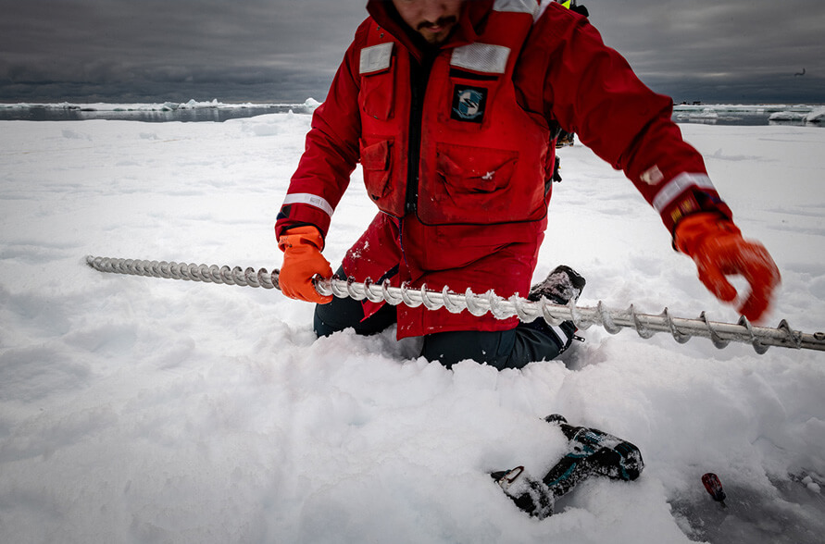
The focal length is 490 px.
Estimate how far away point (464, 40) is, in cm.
125.3
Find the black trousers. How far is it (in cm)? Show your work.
Location: (454, 342)
Endpoints: (315, 316), (567, 348)
Size in the image = √((567 − 315)² + (348 − 316)²) = 254 px
Physical size ≈ 78.1 cm
Distance from the camera = focal length × physical size ÷ size in the image = 490 × 78.1 ÷ 254 = 150.7 cm
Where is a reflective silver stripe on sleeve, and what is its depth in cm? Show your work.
Location: (679, 189)
Endpoints: (653, 202), (706, 176)
Size in the image = √((706 − 653)² + (202 − 176)²) = 59 px
Physical size ≈ 12.8 cm
Distance from the camera = focal length × physical size ÷ size in the image = 490 × 12.8 ÷ 59 = 106.3 cm
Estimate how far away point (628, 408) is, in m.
1.233
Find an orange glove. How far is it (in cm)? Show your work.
Location: (728, 260)
Endpoints: (683, 218), (769, 300)
Size in the image = √((769 − 683)² + (300 − 218)²) = 119 px
Physical size ≈ 23.7 cm
Distance from the camera = focal length × physical size ÷ size in the image = 490 × 23.7 ÷ 119 = 97.6 cm
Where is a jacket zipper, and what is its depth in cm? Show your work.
Location: (416, 126)
Endpoints: (408, 213), (425, 54)
Size in the image = √((425 − 408)² + (213 − 54)²) = 160 px
Physical size ≈ 44.5 cm
Distance from the camera = focal length × physical size ÷ size in the image = 490 × 44.5 ÷ 160 = 136.3 cm
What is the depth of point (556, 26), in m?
1.241
